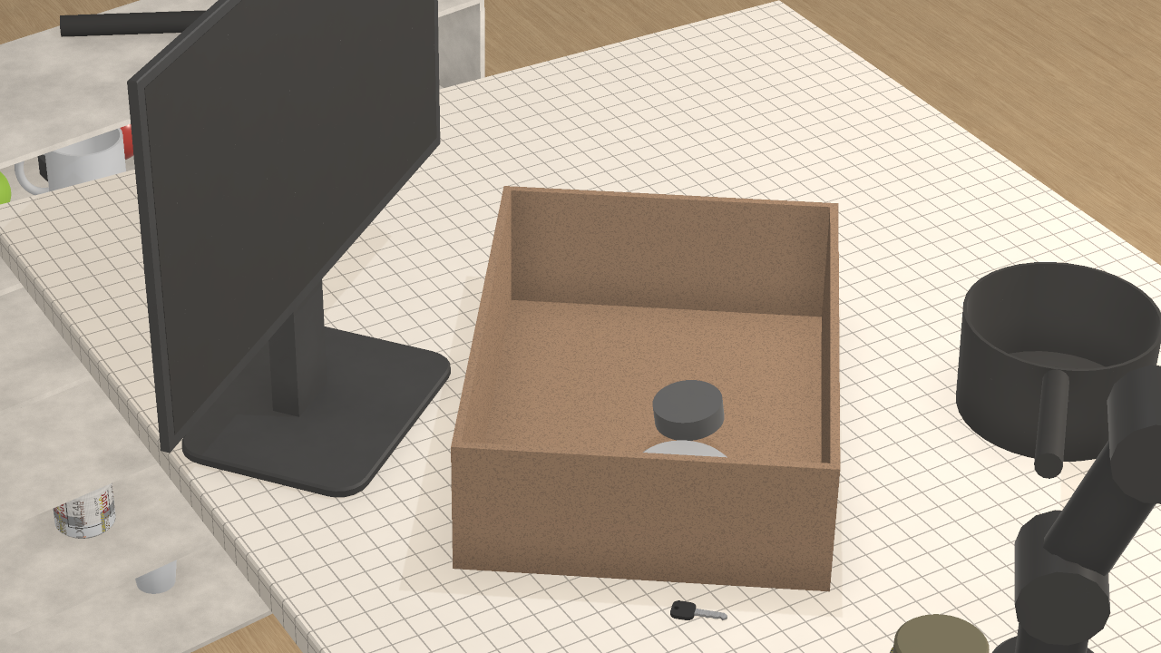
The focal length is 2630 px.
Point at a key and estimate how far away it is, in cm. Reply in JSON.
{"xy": [690, 611], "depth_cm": 204.9}
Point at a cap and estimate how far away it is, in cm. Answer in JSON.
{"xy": [688, 410], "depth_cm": 218.4}
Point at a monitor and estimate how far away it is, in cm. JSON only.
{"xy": [268, 218], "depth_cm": 207.6}
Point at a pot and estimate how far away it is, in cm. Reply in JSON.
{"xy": [1050, 334], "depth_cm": 234.9}
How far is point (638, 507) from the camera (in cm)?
204.6
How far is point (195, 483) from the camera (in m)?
2.183
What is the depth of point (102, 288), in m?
2.431
